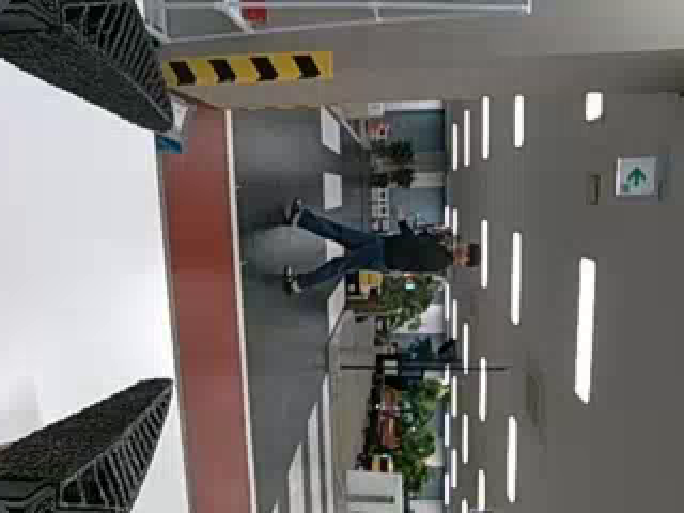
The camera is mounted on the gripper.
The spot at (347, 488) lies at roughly 721.3cm from the camera.
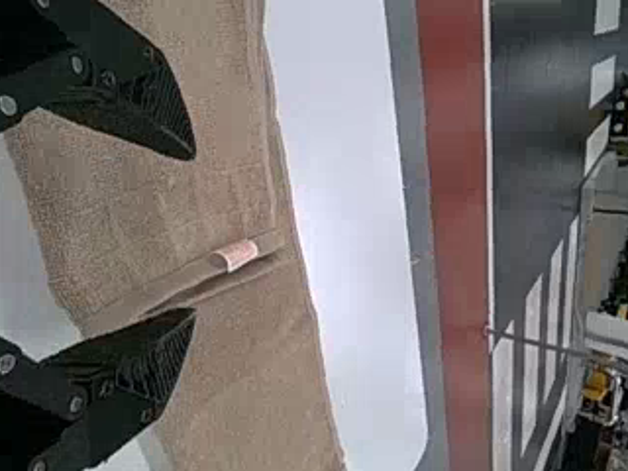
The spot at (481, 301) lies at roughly 322.0cm from the camera.
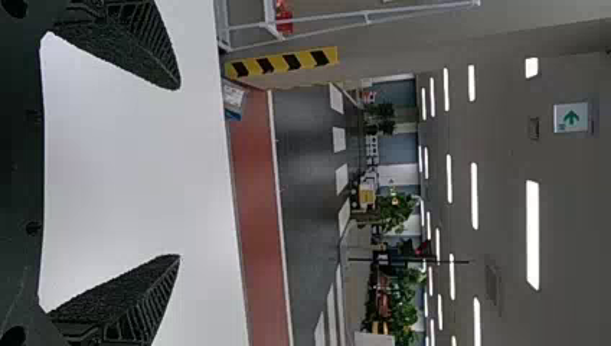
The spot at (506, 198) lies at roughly 441.5cm from the camera.
